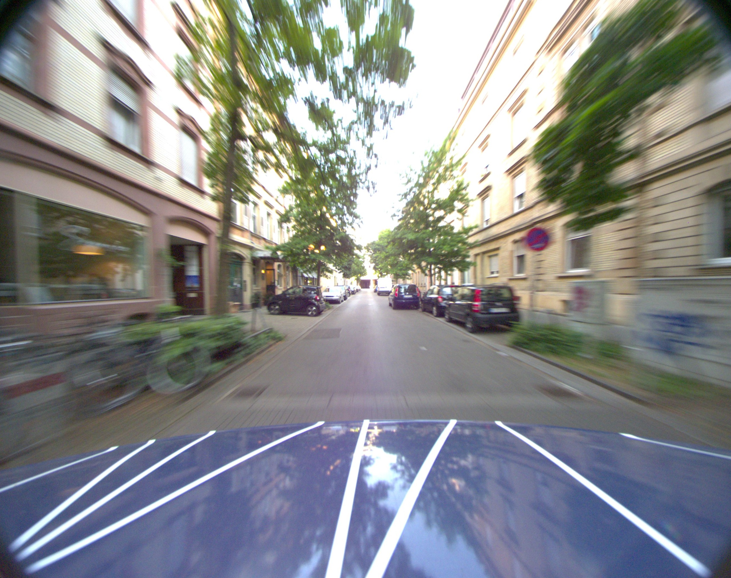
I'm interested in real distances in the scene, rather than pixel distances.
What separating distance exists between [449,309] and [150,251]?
10609 mm

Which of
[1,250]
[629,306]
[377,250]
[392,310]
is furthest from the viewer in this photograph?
[377,250]

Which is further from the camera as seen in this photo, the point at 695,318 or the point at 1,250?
the point at 1,250

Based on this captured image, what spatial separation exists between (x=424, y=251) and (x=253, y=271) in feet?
38.2

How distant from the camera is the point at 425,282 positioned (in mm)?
36703

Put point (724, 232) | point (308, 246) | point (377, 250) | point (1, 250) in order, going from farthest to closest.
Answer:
point (377, 250), point (308, 246), point (1, 250), point (724, 232)

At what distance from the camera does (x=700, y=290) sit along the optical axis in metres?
3.79

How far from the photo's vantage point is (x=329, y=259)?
15.6 m

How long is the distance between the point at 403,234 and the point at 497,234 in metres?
5.64

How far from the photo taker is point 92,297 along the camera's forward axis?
7319 millimetres

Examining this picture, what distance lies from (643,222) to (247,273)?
1651 centimetres

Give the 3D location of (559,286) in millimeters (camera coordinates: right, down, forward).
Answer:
(7939, -220, 10587)

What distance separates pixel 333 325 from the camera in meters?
10.9

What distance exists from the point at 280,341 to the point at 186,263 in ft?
24.6

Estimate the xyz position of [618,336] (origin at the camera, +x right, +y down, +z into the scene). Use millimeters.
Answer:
(6560, 1153, 6691)

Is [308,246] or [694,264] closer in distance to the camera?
[694,264]

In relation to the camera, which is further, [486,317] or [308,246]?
[308,246]

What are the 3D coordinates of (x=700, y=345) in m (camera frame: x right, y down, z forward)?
(4.93, 0.78, 3.79)

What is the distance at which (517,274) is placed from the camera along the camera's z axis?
14.1 meters

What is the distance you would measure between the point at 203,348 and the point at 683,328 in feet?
24.8

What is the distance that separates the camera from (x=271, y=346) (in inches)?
272

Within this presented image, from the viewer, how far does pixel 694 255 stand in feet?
20.2

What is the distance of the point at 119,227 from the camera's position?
7733 mm
